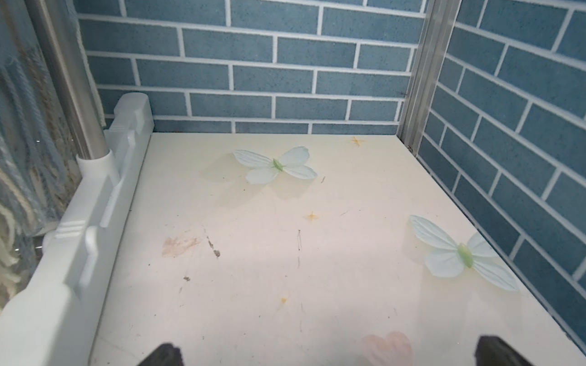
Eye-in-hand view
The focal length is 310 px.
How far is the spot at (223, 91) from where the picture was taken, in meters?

~0.469 meters

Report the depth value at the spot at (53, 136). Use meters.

~0.264 meters

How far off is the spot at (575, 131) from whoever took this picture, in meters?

~0.290 meters

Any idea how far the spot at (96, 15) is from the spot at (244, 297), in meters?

~0.387 meters

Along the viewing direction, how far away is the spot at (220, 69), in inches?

~17.8 inches

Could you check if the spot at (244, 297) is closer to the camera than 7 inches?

no

